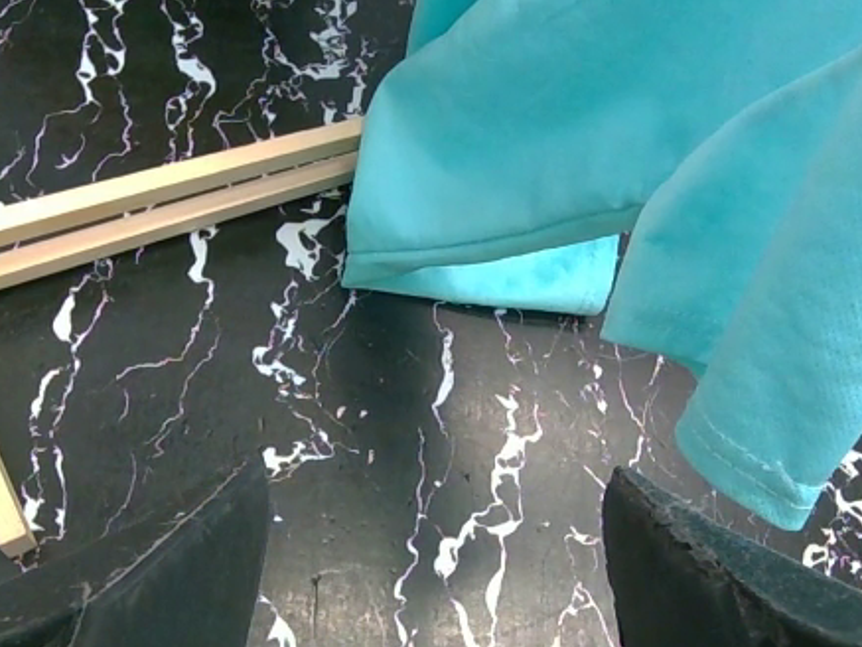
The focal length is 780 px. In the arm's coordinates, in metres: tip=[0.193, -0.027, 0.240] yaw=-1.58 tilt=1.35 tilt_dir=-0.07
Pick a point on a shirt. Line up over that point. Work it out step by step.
Shirt: at (505, 178)
Spot straight below the gripper: (303, 644)
Gap right in the image ≈ 0.062 m
Gap up in the image ≈ 0.190 m
Image right, in the arm's axes = (cos(yaw), sin(yaw)) = (cos(-1.58), sin(-1.58)) = (-0.009, -1.000)
Image up, in the arm's axes = (-sin(yaw), cos(yaw)) = (1.000, -0.009)
Move = gap right * image right + gap up * image up = 0.062 * (-0.009, -1.000) + 0.190 * (1.000, -0.009) = (0.189, -0.064) m
Target = tip + move = (0.193, -0.027) + (0.189, -0.064) = (0.382, -0.091) m
Distance to move = sqrt(0.189^2 + (-0.064)^2) = 0.200 m
Lined up before moving (within 0.02 m)? 0.200 >= 0.02, so no
